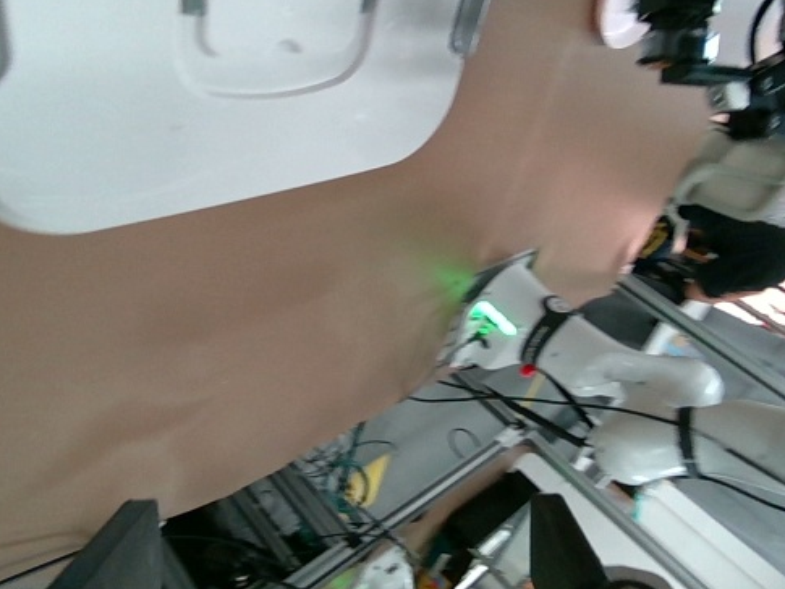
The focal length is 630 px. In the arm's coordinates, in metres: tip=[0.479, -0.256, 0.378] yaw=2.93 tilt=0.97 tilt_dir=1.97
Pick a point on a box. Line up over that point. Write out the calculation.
Box: at (110, 120)
Going straight down, the gripper lands at: (41, 133)
Error right in the picture ≈ 0.030 m
Error up in the picture ≈ -0.008 m (measured in the arm's xy plane; from this camera angle, the point appears above the landing spot)
Picture right, in the arm's axes = (cos(yaw), sin(yaw)) = (cos(2.93), sin(2.93)) = (-0.978, 0.210)
Picture up, in the arm's axes = (-sin(yaw), cos(yaw)) = (-0.210, -0.978)
Move = error right × picture right + error up × picture up = 0.030 × (-0.978, 0.210) + (-0.008) × (-0.210, -0.978) = (-0.028, 0.014) m
Goal = tip + move = (0.479, -0.256) + (-0.028, 0.014) = (0.451, -0.242) m
Length of the move = √((-0.028)² + 0.014²) = 0.031 m
Lined up already (within 0.02 m)? 0.031 ≥ 0.02, so no
